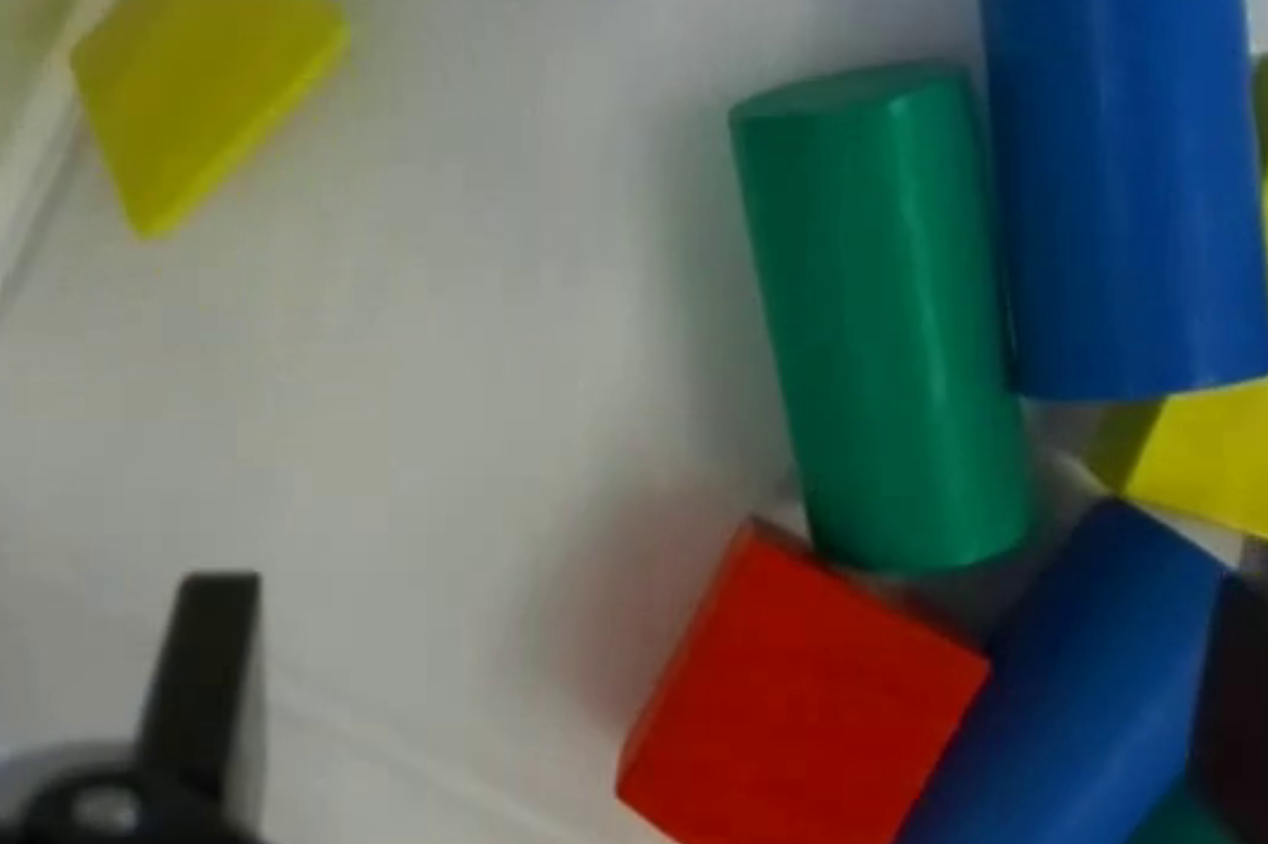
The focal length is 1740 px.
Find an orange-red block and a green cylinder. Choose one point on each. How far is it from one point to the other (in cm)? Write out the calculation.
Orange-red block: pixel (816, 691), depth: about 22.5 cm
Green cylinder: pixel (856, 145), depth: about 20.7 cm
Difference across the image: about 6.8 cm
Depth difference = 22.5 - 20.7 = 1.8 cm
Straight-line distance = sqrt(difference across the image^2 + depth difference^2) = sqrt(6.8^2 + 1.8^2) = 7.0 cm
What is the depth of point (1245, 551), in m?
0.240
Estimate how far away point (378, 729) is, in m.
0.253
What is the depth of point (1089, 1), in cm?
20.1
